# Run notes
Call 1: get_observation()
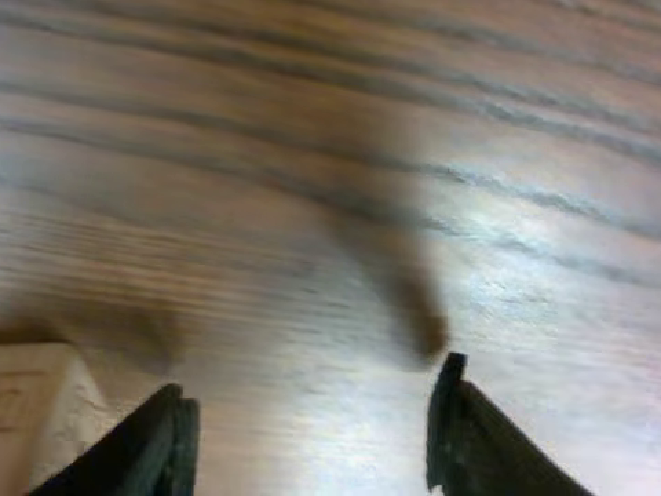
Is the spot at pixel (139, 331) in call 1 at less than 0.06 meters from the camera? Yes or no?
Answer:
No
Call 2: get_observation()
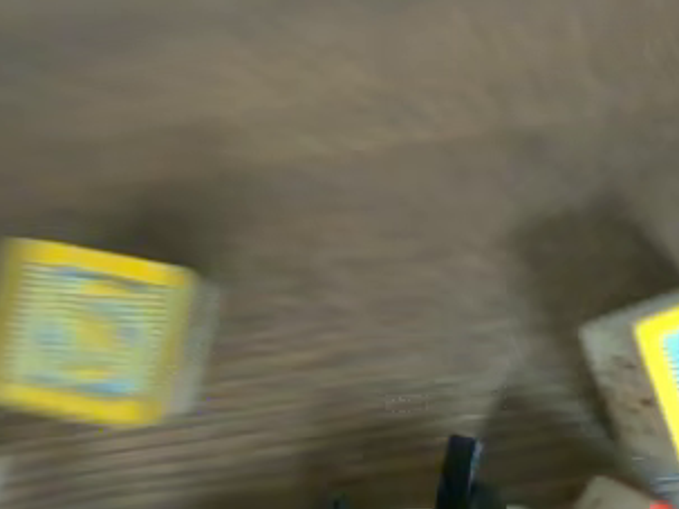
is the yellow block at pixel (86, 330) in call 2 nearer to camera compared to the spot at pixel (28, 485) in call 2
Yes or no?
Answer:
Yes
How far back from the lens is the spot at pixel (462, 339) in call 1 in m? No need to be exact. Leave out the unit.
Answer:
0.10
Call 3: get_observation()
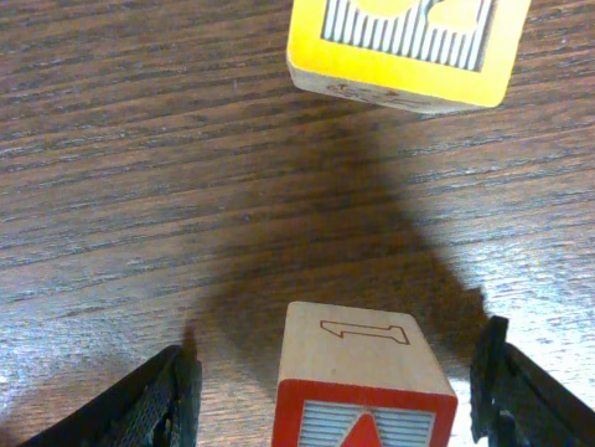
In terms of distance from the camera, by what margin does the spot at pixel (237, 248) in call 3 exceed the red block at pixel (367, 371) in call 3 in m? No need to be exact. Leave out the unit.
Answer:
0.02
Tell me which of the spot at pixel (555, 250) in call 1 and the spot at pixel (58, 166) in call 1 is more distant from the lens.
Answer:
spot at pixel (555, 250) in call 1
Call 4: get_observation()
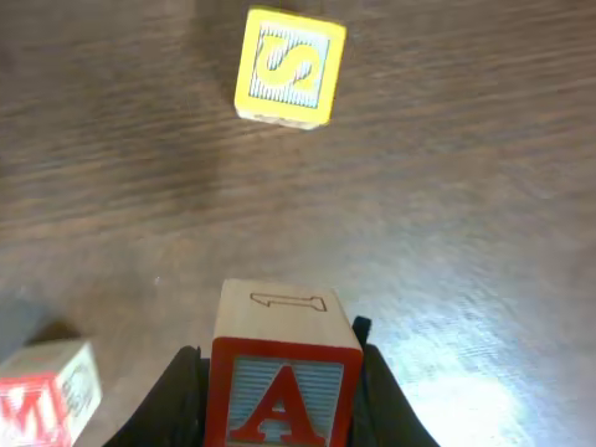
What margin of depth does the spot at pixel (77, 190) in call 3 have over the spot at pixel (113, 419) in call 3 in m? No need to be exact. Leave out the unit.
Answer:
0.03
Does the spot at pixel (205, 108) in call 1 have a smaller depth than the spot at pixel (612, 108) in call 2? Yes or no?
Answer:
Yes
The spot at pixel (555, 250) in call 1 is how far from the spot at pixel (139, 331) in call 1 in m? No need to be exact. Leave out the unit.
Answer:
0.08
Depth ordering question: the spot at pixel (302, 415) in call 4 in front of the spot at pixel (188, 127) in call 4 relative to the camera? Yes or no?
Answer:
Yes
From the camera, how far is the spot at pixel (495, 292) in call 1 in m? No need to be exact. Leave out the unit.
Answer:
0.09
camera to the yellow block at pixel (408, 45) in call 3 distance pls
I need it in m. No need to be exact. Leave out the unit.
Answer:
0.05
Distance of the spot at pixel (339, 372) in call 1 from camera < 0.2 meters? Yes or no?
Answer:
Yes
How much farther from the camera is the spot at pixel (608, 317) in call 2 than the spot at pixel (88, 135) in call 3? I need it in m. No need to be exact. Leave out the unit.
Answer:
0.08
